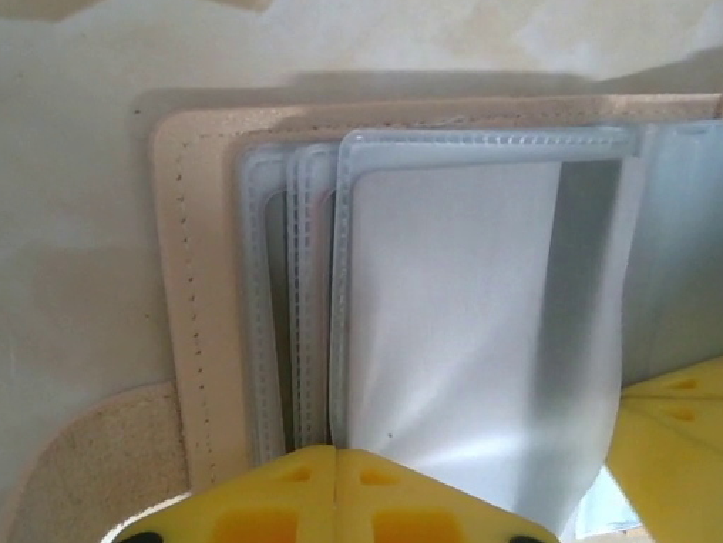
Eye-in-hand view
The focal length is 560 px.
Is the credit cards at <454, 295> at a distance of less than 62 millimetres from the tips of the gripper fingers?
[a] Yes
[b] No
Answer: a
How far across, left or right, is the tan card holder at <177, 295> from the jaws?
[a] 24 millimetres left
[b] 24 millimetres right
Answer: a
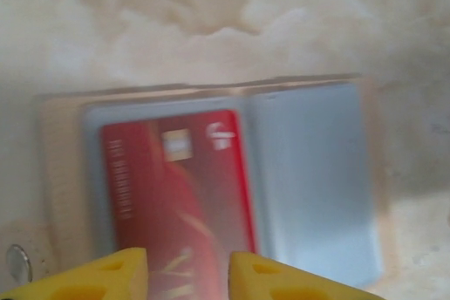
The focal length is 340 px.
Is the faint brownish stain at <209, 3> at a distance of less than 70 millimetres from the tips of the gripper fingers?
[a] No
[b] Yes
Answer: a
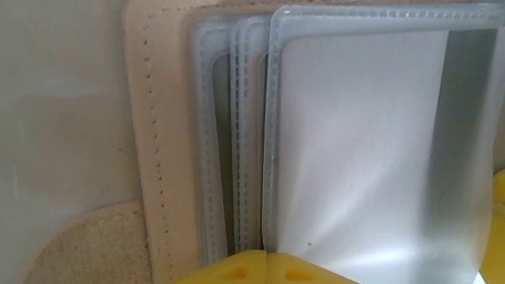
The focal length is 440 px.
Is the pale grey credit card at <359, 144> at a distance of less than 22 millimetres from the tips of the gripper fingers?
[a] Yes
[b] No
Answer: b
